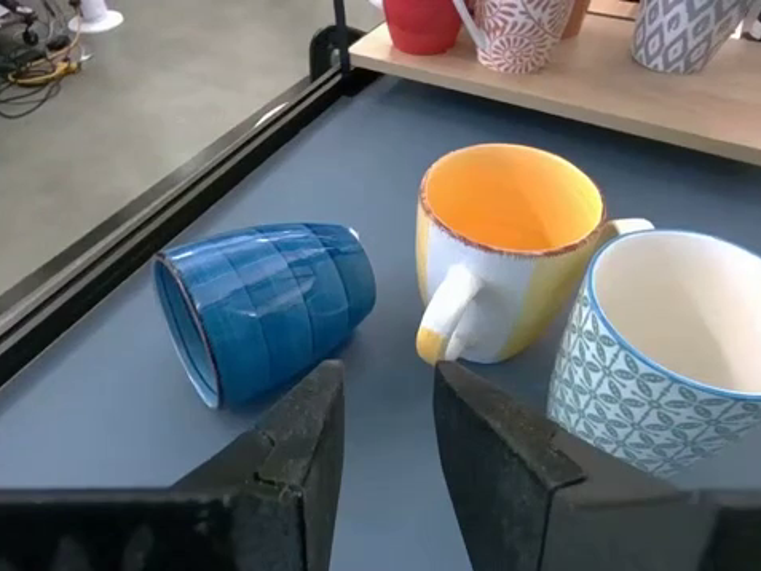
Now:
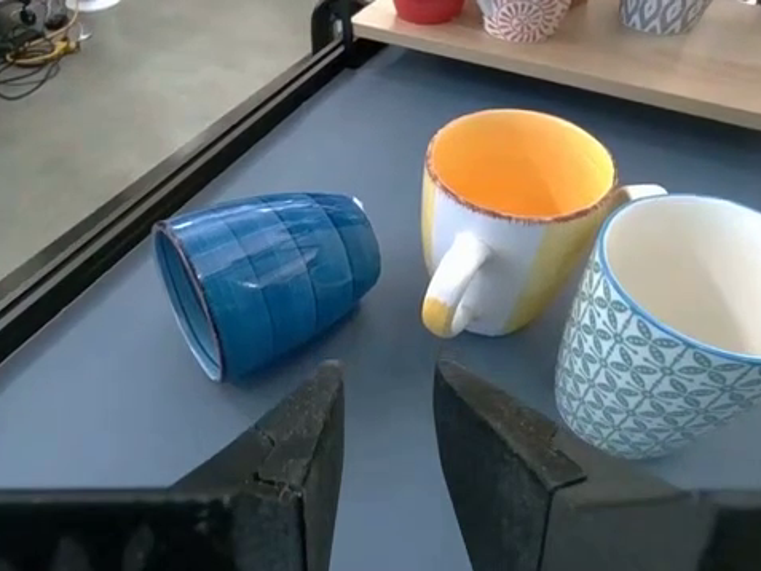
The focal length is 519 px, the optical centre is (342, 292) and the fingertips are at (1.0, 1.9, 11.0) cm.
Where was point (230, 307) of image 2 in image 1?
[228, 336]
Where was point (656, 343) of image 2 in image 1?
[643, 378]
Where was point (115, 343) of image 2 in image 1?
[114, 369]
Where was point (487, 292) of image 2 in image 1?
[480, 322]
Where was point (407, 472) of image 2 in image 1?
[406, 483]
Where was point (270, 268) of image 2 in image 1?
[267, 298]
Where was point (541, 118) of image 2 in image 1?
[533, 154]
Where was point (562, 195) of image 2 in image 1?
[553, 229]
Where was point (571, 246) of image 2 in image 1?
[562, 280]
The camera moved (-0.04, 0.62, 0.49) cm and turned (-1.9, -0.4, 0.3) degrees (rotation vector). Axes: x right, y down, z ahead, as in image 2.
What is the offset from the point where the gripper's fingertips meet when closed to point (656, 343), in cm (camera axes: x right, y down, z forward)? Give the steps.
In image 1: (643, 378)
Lens distortion: small
Corrected for the turn = (643, 378) rotated by (1.9, 0.4, -0.3) degrees = (647, 359)
Shift in y = 359 - 343 = 16 px
Pixels from centre = 359 - 292 = 67 px
Depth = (focal length · move down - pixels from centre · move ahead) / shift = (519 · 0.62 - 67 · 0.49) / 16 = (321.78 - 32.83) / 16 = 288.95 / 16 = 18.1 cm
Right of the camera ≈ 11.1 cm
Down from the camera ≈ 1.8 cm
Offset = (right, down, depth) - fingertips = (11.1, 1.8, 18.1) - (1.0, 1.9, 11.0) = (10.1, -0.1, 7.1) cm
If I closed now, would that point be between the fingertips? no
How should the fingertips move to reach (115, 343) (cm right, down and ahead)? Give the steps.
In image 1: (114, 369)
Lens distortion: small
Corrected for the turn = (114, 369) rotated by (1.9, 0.4, -0.3) degrees = (120, 352)
Shift in y = 352 - 343 = 9 px, too small to triangulate
Estimated depth ≈ 30.7 cm
Right of the camera = (x - centre x) · depth / focal length = (115 - 342) · 30.7 / 519 = -13.4 cm
Down from the camera = (y - centre y) · depth / focal length = (343 - 292) · 30.7 / 519 = 3.0 cm
Offset = (right, down, depth) - fingertips = (-13.4, 3.0, 30.7) - (1.0, 1.9, 11.0) = (-14.4, 1.1, 19.7) cm
If I closed now, would that point be between the fingertips? no
